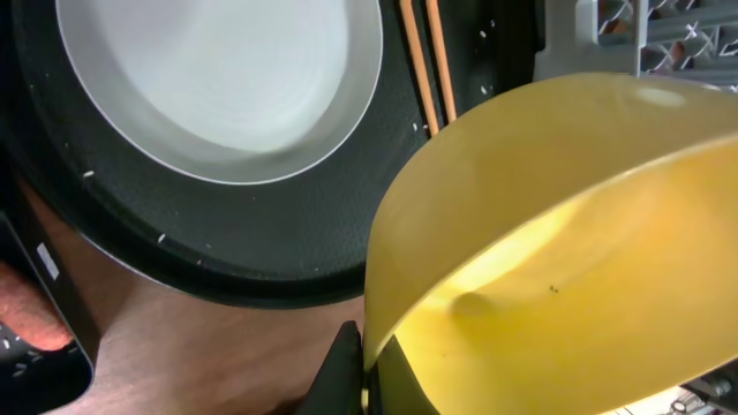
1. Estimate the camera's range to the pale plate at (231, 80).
~25.2 centimeters
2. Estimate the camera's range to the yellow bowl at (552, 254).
~14.0 centimeters
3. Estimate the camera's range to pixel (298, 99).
~27.0 centimeters
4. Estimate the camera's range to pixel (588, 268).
~14.0 centimeters
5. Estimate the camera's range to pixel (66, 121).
~23.0 centimeters
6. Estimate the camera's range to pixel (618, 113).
~6.9 centimeters
